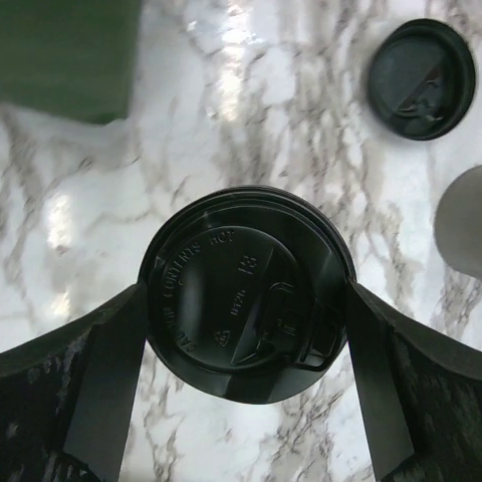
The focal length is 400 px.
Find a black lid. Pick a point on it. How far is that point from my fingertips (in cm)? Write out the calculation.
Where the fingertips would meet: pixel (246, 295), depth ≈ 14.9 cm
Black lid: pixel (422, 77), depth ≈ 32.4 cm
Forward = object depth - fingertip depth = 32.4 - 14.9 = 17.5 cm
Right of the fingertips ≈ 13.8 cm
Down from the fingertips ≈ -15.6 cm
Total distance = sqrt(forward^2 + right^2 + down^2) = sqrt(17.5^2 + 13.8^2 + (-15.6)^2) = 27.2 cm
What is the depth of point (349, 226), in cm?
34.5
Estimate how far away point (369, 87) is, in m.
0.32
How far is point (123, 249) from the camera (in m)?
0.31
